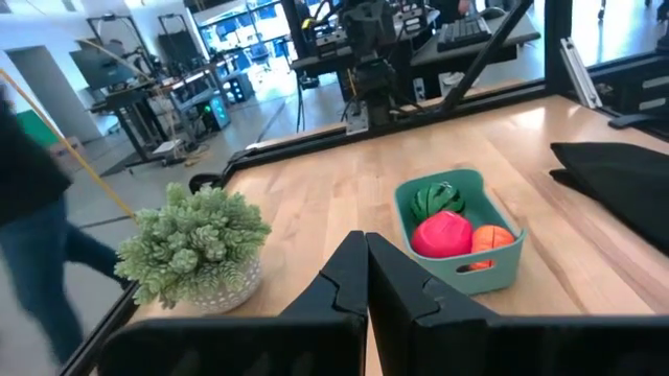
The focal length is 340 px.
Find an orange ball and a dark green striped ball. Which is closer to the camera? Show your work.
Orange ball: pixel (491, 236), depth ≈ 30.7 cm
Dark green striped ball: pixel (437, 197), depth ≈ 36.5 cm
Compare the depths: 30.7 < 36.5
Closer: orange ball
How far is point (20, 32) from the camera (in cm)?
421.8
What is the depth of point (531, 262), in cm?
32.6
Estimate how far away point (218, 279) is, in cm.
32.9
